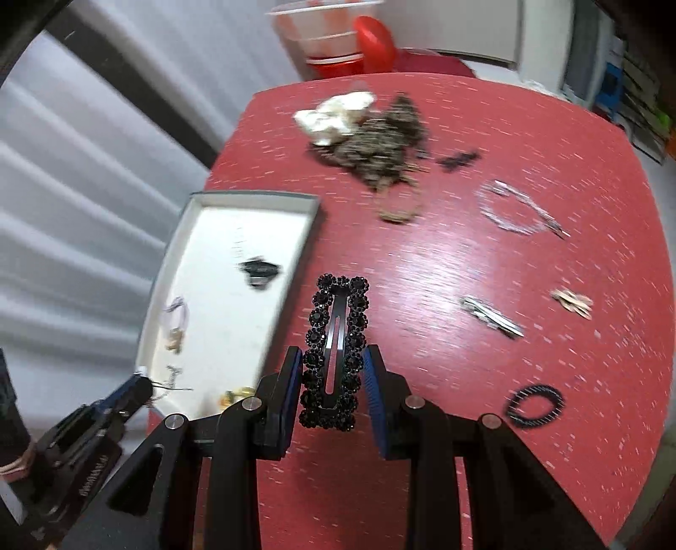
Which of the silver clip at <492, 317> and the white scrunchie at <334, 112> is at the front, depth-wise?
The silver clip
For this image, determine the depth of the red table at <465, 262>. I need it in cm.
21.7 centimeters
Which lies at the greater depth: the small black clip at <459, 160> or the black beaded hair clip at <336, 351>?
The small black clip
In this picture, how far from the camera is the tray at <313, 212>? I need it in cm.
24.4 centimeters
distance camera the spot at <274, 507>
I need it in cm.
20.7 centimeters
